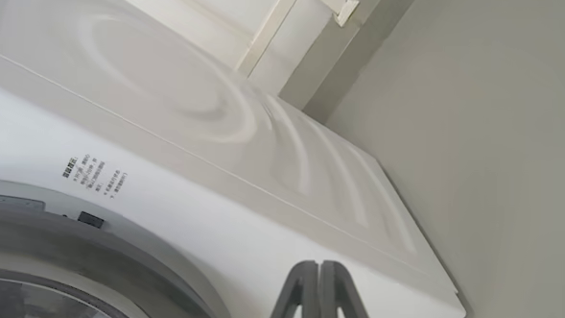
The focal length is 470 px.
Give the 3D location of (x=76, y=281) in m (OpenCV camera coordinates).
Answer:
(-0.186, 0.108, 0.416)

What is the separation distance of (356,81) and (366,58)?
0.064 m

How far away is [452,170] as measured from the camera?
0.788m

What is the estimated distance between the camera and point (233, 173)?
1.665 ft

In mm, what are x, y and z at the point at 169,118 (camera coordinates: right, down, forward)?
(-123, -42, 525)

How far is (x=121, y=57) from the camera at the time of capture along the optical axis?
590mm

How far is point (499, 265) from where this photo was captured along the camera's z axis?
23.72 inches

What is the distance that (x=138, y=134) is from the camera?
45.5 cm

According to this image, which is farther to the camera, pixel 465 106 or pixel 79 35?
pixel 465 106

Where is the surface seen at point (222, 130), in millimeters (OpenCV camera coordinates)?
(-76, -34, 593)

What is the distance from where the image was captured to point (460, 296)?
0.630 m

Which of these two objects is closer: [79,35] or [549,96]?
[79,35]

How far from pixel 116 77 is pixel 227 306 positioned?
0.276 metres

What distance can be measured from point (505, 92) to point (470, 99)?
0.241 feet

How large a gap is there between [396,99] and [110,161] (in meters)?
0.773

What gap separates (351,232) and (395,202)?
271mm

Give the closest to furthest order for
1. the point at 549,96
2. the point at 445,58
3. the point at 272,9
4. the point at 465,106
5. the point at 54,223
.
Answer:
the point at 54,223
the point at 549,96
the point at 465,106
the point at 445,58
the point at 272,9

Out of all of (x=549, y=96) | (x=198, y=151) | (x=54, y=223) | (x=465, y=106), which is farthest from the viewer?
(x=465, y=106)

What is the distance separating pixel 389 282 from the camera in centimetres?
52.8

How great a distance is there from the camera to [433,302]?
21.89 inches

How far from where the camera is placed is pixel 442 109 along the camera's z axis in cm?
89.5

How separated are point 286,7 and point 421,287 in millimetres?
969

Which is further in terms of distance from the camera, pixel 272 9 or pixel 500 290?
pixel 272 9
